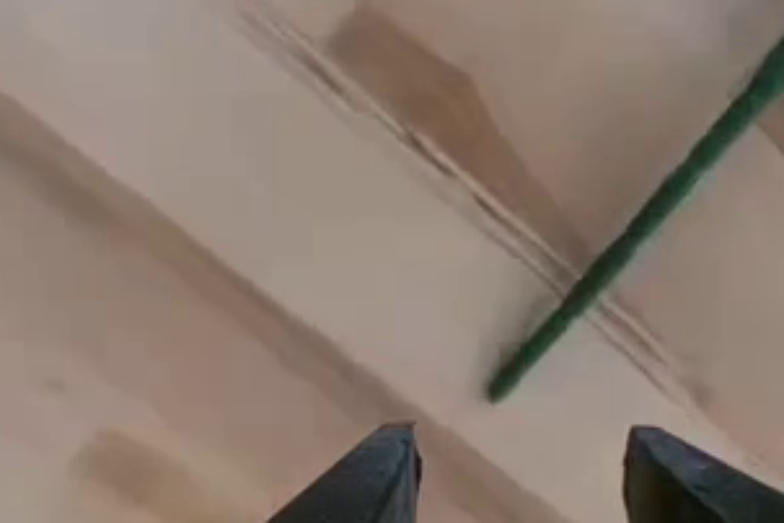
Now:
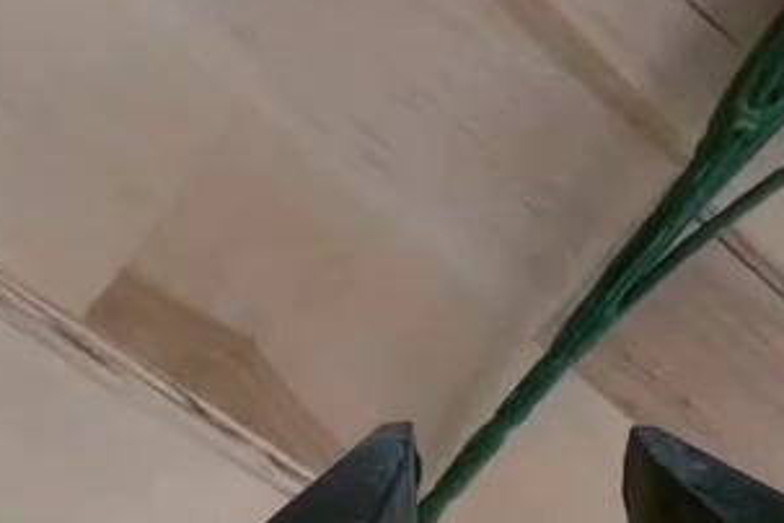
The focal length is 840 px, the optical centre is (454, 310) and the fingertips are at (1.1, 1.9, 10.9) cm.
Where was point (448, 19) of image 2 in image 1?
out of view
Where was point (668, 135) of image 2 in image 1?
out of view
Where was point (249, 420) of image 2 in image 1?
[461, 157]
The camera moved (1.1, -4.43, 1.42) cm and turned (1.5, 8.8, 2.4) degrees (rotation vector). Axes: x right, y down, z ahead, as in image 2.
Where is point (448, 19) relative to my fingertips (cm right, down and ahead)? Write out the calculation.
In image 1: out of view, so can't triangulate
Estimated depth ≈ 13.5 cm
Right of the camera = (x - centre x) * depth / focal length = (448 - 454) * 13.5 / 840 = -0.1 cm
Down from the camera = (y - centre y) * depth / focal length = (19 - 310) * 13.5 / 840 = -4.7 cm
From the fingertips = (right, down, depth) - fingertips = (-0.1, -4.7, 13.5) - (1.1, 1.9, 10.9) = (-1.2, -6.6, 2.6) cm
If I closed now, would that point be between the fingertips? no
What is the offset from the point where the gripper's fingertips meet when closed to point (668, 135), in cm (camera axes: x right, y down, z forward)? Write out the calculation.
In image 1: out of view, so can't triangulate
Estimated depth ≈ 14.9 cm
Right of the camera = (x - centre x) * depth / focal length = (668 - 454) * 14.9 / 840 = 3.8 cm
Down from the camera = (y - centre y) * depth / focal length = (135 - 310) * 14.9 / 840 = -3.1 cm
From the fingertips = (right, down, depth) - fingertips = (3.8, -3.1, 14.9) - (1.1, 1.9, 10.9) = (2.7, -5.0, 4.0) cm
If I closed now, would that point be between the fingertips? no
